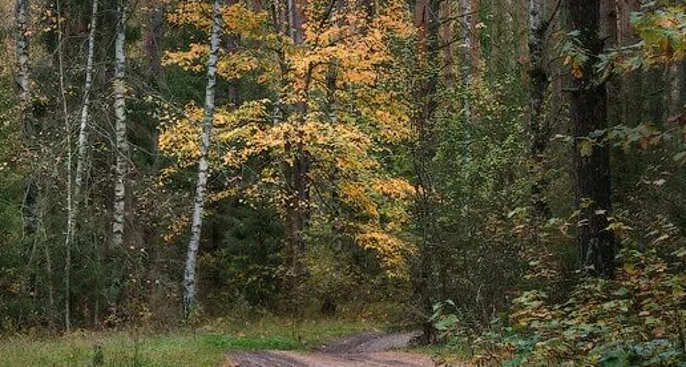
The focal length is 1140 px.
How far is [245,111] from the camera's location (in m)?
26.8

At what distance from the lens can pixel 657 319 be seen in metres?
8.46

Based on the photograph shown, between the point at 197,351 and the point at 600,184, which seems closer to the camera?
the point at 600,184

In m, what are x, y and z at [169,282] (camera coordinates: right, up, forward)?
(-3.84, -2.19, 24.90)

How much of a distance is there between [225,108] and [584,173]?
18543 millimetres

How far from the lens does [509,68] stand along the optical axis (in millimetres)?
24868

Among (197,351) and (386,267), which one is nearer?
(197,351)

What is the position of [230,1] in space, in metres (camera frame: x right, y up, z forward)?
(-3.00, 4.81, 30.17)

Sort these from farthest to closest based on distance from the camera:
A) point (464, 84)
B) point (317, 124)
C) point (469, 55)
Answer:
1. point (469, 55)
2. point (317, 124)
3. point (464, 84)

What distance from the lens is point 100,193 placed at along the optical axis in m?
25.0

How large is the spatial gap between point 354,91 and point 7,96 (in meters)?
8.85

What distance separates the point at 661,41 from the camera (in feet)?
24.7

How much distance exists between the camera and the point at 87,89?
23.1 meters

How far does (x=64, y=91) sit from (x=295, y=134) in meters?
5.93

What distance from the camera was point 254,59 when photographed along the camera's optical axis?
2774cm

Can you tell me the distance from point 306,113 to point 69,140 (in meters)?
7.20

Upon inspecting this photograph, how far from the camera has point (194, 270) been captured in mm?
25979

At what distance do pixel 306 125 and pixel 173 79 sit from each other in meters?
6.04

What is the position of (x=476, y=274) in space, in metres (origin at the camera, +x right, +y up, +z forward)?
(2.16, -1.49, 18.83)

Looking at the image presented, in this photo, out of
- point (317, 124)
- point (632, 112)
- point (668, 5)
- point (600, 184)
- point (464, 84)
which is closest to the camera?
point (668, 5)

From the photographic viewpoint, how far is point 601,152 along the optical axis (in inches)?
406

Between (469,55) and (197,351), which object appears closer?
(197,351)

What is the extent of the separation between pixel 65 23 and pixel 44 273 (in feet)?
19.4
